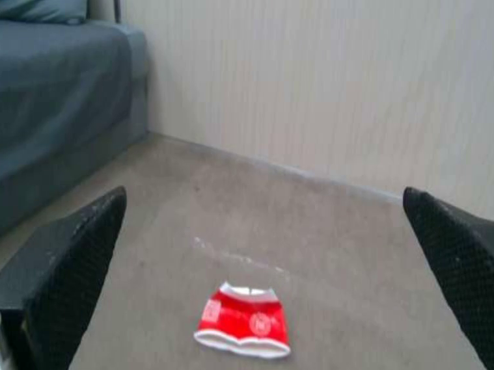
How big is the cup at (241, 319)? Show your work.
Real span ≈ 15.7 cm
Opposite edges: (202, 313), (286, 327)
Span in pixels = √((286 − 202)² + (327 − 313)²) = 85 px
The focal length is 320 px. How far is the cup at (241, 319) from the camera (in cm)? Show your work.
Distance = focal length × real span / span in pixels = 320 × 15.7 / 85 = 59.1 cm
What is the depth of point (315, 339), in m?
0.587
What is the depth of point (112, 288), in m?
0.641
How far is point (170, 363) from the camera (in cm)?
52.7
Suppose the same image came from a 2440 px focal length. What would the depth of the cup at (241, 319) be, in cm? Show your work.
Distance = focal length × real span / span in pixels = 2440 × 15.7 / 85 = 450.7 cm
